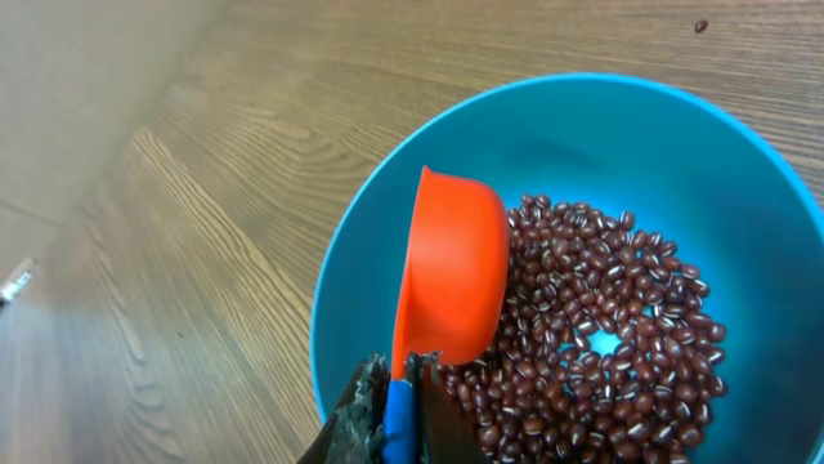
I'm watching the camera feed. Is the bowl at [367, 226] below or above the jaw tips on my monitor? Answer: The bowl at [367, 226] appears above the jaw tips in the image.
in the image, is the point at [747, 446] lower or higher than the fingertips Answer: In the image, the point at [747, 446] appears lower than the fingertips.
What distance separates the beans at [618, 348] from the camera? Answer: 16.4 cm, roughly.
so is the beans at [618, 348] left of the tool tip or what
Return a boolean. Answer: false
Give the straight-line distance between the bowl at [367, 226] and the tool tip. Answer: The bowl at [367, 226] is 11.2 cm away.
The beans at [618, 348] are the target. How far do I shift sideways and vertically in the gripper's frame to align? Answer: Go 8.3 cm to the right and 4.0 cm down.
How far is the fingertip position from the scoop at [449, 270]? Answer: That's about 3.2 cm.
